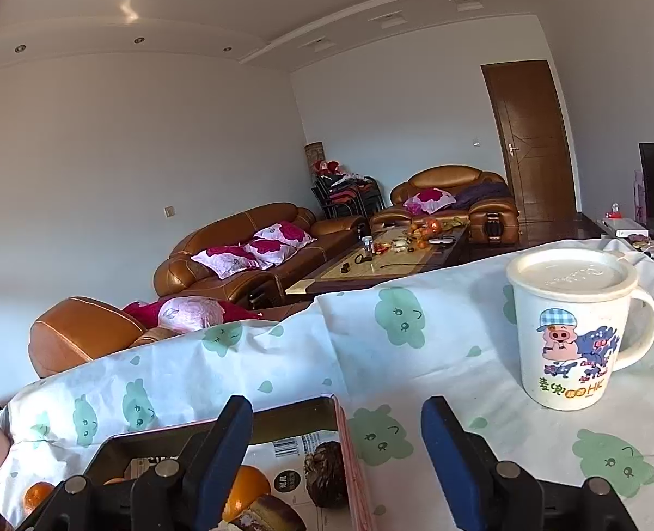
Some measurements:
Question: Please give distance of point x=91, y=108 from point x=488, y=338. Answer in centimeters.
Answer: 312.5 centimeters

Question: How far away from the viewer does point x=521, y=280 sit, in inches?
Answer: 7.4 inches

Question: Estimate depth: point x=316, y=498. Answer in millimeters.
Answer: 151 millimeters

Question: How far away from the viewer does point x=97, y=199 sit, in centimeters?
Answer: 214.6 centimeters

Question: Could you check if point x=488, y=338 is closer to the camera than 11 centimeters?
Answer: no

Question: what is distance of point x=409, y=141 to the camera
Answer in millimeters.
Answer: 4057 millimeters

